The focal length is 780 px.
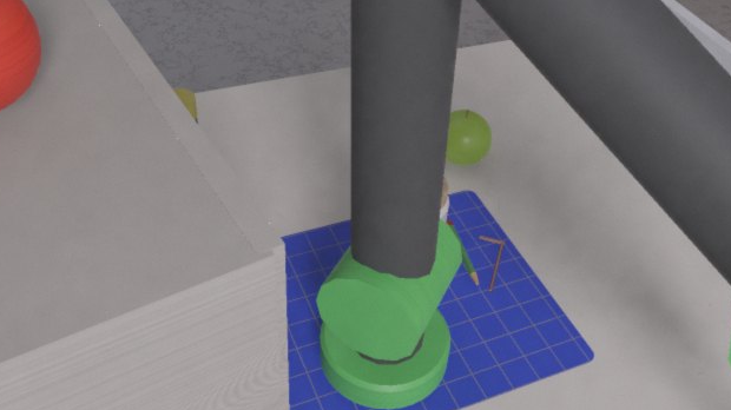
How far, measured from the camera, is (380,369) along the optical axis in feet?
2.296

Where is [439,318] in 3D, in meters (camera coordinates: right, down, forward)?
(0.070, 0.108, 0.744)

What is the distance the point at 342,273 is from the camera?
630 mm

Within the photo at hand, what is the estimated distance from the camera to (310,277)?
821 millimetres

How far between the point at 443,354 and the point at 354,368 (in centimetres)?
8.4

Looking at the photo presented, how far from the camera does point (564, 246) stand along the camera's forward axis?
2.863ft

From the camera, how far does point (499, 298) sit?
0.812 metres

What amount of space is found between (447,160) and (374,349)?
1.146 ft

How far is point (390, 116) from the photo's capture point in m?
0.518

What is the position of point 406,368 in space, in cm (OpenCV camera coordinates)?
(3.7, 14.6, 70.2)

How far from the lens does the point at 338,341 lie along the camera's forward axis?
72.0cm

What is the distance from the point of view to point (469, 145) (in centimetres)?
92.2

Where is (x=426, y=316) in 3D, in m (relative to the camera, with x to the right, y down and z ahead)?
(0.050, 0.091, 0.638)

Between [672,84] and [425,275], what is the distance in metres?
0.305

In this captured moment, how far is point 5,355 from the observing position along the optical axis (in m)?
0.326

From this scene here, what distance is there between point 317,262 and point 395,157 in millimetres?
318
